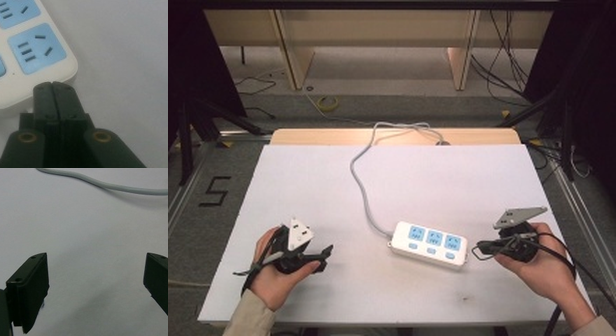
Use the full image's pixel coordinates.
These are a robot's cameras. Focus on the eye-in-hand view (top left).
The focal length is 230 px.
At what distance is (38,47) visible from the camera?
16.3cm

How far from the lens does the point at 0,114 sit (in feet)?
0.498

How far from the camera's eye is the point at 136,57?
0.681 ft

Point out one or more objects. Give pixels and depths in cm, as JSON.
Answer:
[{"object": "power strip", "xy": [9, 27], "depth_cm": 16.5}]

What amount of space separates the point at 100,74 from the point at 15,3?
3.56 inches

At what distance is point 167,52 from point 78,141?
0.529ft

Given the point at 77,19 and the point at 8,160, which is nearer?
the point at 8,160

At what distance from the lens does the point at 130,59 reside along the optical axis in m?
0.206

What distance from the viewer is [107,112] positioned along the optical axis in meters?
0.185

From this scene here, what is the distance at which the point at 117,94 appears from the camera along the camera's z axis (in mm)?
192

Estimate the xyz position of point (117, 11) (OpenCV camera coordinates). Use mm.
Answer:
(30, -67, 222)

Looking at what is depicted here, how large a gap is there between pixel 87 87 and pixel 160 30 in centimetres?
8.7

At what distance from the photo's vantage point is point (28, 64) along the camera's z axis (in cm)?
15.6

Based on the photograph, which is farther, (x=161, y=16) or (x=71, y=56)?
(x=161, y=16)

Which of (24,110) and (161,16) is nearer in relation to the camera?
(24,110)

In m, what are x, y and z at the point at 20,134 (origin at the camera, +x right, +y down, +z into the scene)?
(-0.020, 0.016, 0.069)

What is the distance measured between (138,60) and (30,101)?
102mm

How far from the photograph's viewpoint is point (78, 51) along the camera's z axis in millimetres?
200
